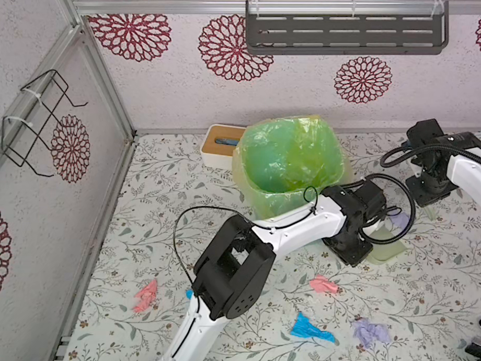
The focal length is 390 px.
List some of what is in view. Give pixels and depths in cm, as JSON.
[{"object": "purple paper scrap", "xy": [368, 331], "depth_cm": 83.7}, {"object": "pink paper scrap", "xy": [320, 283], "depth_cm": 90.6}, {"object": "blue paper scrap", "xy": [302, 326], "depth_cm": 86.1}, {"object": "white wooden-top tissue box", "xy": [218, 143], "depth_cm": 114.0}]
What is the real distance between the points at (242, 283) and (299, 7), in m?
0.684
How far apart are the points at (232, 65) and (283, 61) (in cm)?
14.3
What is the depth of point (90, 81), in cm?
107.0
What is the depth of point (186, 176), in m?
1.124
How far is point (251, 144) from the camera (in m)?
0.859
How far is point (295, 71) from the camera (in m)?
1.121
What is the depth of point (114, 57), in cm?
106.2
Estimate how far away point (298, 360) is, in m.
0.817
